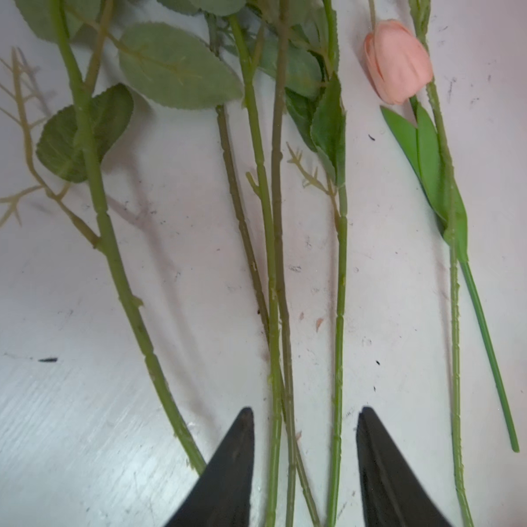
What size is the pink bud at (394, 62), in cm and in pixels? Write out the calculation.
Actual size ≈ 4.2 cm
Opposite edges: (372, 33), (417, 91)
Apparent size = √((417 − 372)² + (91 − 33)²) = 73 px
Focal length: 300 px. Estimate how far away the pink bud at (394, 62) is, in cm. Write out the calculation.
Distance from the camera = focal length × actual size ÷ apparent size = 300 × 4.2 ÷ 73 = 17.3 cm
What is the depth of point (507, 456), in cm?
25.0
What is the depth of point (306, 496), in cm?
17.3
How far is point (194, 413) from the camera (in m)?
0.151
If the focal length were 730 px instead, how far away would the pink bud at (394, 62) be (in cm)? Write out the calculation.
Distance from the camera = focal length × actual size ÷ apparent size = 730 × 4.2 ÷ 73 = 42.0 cm
